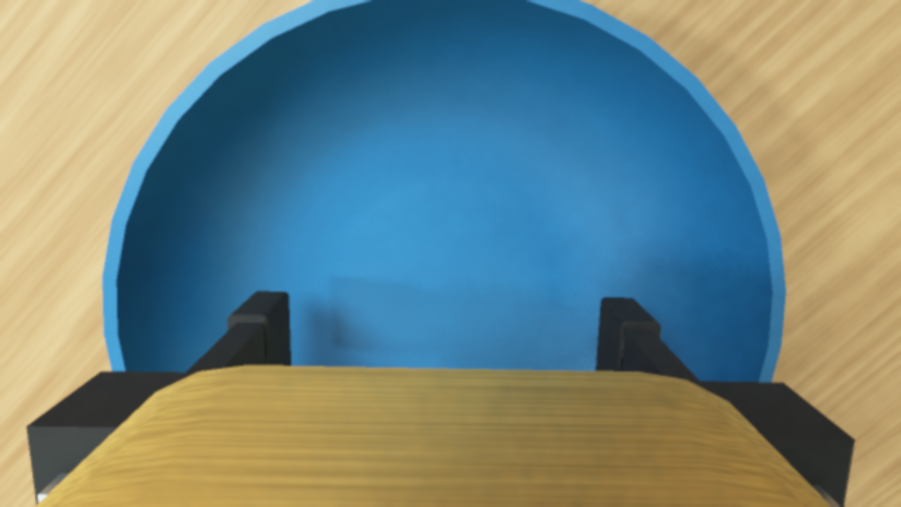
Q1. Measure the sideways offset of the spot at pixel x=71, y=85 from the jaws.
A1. The TCP must translate sideways to align with the spot at pixel x=71, y=85, by 95 millimetres left.

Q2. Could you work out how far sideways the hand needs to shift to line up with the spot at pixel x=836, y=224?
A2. I need to move sideways to line up with the spot at pixel x=836, y=224, and the move is 109 millimetres right.

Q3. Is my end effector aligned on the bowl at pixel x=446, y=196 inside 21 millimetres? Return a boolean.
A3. false

